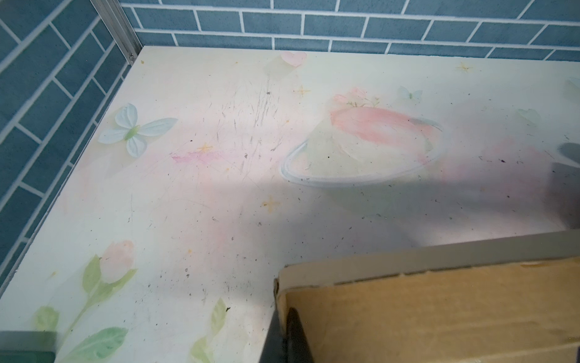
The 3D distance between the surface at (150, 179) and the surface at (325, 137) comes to 271 mm.
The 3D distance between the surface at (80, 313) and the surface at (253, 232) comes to 202 mm.
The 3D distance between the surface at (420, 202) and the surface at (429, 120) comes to 158 mm.
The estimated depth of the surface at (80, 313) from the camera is 210 mm.
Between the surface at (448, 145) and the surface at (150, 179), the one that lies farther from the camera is the surface at (448, 145).
